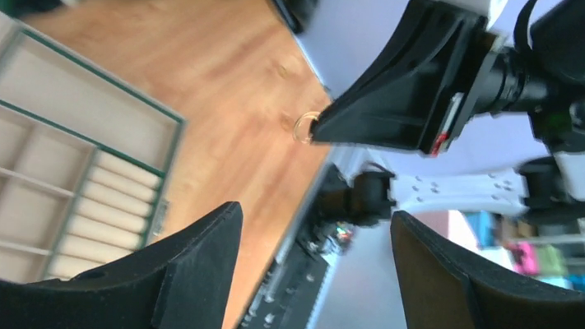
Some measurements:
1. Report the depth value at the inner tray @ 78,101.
roughly 327 millimetres
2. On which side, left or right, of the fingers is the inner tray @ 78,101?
left
